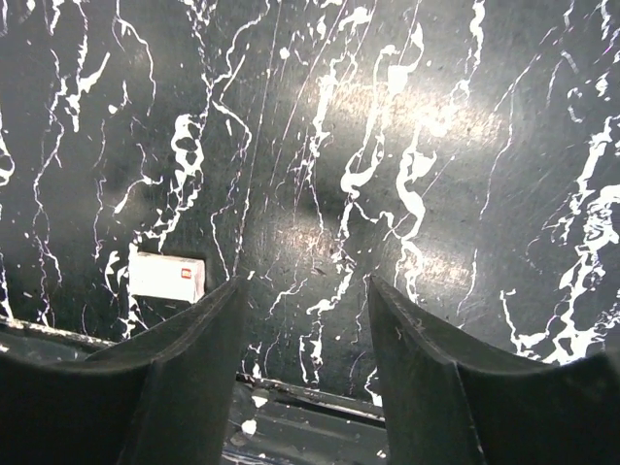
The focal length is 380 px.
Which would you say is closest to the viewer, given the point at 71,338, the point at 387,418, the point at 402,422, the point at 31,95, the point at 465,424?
the point at 465,424

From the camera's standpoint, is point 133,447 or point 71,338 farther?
point 71,338

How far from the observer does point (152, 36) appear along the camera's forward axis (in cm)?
27.3

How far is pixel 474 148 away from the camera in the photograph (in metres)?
0.27

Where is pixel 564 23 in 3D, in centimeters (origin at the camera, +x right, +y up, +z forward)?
(16.5, 13.6, 24.6)

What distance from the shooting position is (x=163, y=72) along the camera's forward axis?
10.92 inches

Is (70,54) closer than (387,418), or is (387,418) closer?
(387,418)

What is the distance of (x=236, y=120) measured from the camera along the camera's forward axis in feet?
0.92

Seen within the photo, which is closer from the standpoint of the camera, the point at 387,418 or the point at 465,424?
the point at 465,424

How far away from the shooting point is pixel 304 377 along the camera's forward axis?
0.32 m

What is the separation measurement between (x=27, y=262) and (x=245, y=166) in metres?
0.21

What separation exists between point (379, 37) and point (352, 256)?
15.6cm

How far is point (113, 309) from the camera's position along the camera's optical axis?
324 mm

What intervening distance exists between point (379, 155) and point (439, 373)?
0.726ft

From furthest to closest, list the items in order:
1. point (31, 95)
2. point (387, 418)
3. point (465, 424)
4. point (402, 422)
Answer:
point (31, 95) > point (387, 418) > point (402, 422) > point (465, 424)

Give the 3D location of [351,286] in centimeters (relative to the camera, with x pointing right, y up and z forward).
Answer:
(3.2, -4.3, 29.9)

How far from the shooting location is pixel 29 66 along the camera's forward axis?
0.938 ft

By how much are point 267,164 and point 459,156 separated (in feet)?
0.45

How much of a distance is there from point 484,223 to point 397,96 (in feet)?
0.36

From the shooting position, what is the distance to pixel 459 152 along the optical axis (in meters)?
0.27

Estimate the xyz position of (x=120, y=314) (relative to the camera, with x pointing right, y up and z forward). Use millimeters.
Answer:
(-162, -70, 324)

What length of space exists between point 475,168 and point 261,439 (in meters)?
0.29

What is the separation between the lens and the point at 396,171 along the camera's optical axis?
10.88 inches
